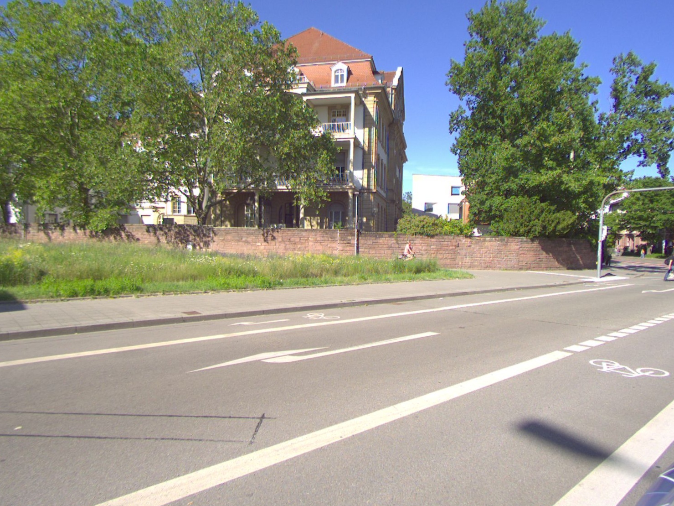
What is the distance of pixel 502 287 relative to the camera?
18.3m

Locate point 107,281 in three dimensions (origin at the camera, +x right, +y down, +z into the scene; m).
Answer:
(-6.00, 0.72, 11.51)

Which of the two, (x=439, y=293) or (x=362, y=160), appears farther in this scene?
(x=362, y=160)

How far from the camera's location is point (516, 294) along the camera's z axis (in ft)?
54.4

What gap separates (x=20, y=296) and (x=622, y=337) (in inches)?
483

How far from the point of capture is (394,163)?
5376 centimetres

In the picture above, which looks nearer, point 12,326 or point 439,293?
point 12,326

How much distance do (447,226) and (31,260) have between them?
24540mm

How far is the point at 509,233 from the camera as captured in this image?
3963 cm

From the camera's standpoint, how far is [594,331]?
29.7ft

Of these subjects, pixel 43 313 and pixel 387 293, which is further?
pixel 387 293

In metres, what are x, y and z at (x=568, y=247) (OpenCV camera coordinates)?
(17.38, -0.40, 35.14)

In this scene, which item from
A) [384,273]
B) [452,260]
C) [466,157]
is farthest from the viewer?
[466,157]

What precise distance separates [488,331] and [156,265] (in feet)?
34.7

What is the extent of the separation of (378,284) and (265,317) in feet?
25.4

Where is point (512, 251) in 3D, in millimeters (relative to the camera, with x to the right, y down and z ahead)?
(12201, -102, 32236)

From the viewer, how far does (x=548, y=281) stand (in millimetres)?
22030

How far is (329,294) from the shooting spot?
13344mm

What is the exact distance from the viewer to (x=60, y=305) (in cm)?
948

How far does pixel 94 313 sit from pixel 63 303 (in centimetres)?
147

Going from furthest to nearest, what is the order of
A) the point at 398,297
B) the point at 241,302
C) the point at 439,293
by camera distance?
the point at 439,293, the point at 398,297, the point at 241,302

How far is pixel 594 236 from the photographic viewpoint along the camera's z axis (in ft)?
124

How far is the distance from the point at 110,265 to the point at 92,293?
2398 mm
